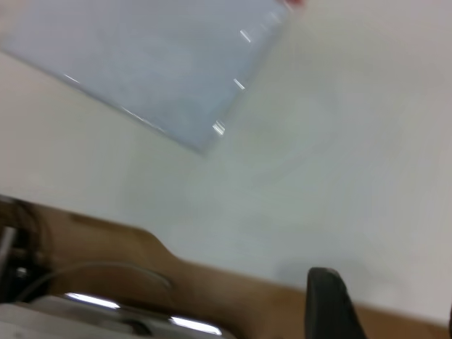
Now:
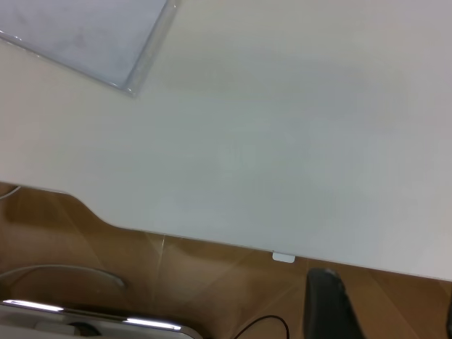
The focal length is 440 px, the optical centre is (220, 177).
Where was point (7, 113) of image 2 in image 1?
[99, 161]
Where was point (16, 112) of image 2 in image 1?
[106, 160]
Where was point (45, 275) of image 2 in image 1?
[101, 270]
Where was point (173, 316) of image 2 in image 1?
[212, 317]
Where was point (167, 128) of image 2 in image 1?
[226, 180]
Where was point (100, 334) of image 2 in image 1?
[152, 334]
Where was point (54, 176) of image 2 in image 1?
[134, 215]
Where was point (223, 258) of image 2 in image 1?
hidden
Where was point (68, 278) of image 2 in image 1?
[121, 275]
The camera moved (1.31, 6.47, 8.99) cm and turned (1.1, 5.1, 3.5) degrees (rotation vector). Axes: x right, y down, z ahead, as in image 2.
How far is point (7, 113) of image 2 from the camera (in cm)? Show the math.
Same point in image 1: (99, 161)
Lens distortion: small
With the camera's turn undone = (99, 161) rotated by (-1.1, -5.1, -3.5) degrees = (55, 178)
Shift in y = 178 - 113 = 65 px
Pixels from centre = 178 - 177 = 1 px
Depth = (focal length * move down - pixels from centre * move ahead) / shift = (440 * 6.47 - 1 * 8.99) / 65 = (2846.8 - 8.99) / 65 = 2837.81 / 65 = 43.7 cm
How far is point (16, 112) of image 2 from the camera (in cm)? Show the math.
Same point in image 1: (106, 160)
Lens distortion: small
With the camera's turn undone = (106, 160) rotated by (-1.1, -5.1, -3.5) degrees = (63, 176)
Shift in y = 176 - 112 = 64 px
Pixels from centre = 176 - 177 = -1 px
Depth = (focal length * move down - pixels from centre * move ahead) / shift = (440 * 6.47 - (-1) * 8.99) / 64 = (2846.8 - (-8.99)) / 64 = 2855.79 / 64 = 44.6 cm
